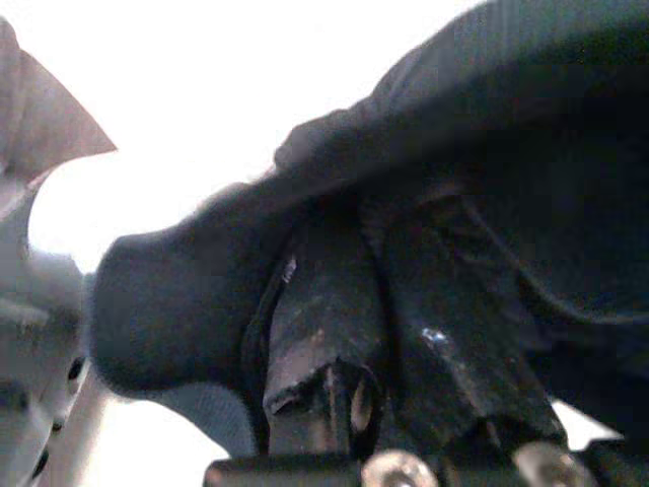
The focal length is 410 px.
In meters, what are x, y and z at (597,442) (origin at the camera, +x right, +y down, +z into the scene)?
(0.043, 0.032, 0.063)

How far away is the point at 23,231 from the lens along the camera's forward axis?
169mm

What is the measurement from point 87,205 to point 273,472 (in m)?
0.156

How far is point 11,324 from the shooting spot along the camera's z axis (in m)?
0.178

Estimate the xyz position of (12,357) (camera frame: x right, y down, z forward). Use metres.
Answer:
(-0.134, 0.051, 0.175)

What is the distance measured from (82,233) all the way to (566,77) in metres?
0.191

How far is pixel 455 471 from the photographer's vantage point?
74 mm

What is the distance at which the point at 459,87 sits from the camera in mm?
86

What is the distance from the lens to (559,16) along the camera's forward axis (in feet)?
0.256

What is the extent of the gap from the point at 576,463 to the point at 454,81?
0.242 feet

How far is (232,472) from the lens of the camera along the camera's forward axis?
78 millimetres

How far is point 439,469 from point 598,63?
8.7cm

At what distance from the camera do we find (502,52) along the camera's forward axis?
0.082 meters

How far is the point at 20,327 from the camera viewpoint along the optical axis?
0.179 metres

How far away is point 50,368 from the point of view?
184 mm

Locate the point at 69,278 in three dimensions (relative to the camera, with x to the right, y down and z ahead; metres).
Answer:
(-0.110, 0.017, 0.176)
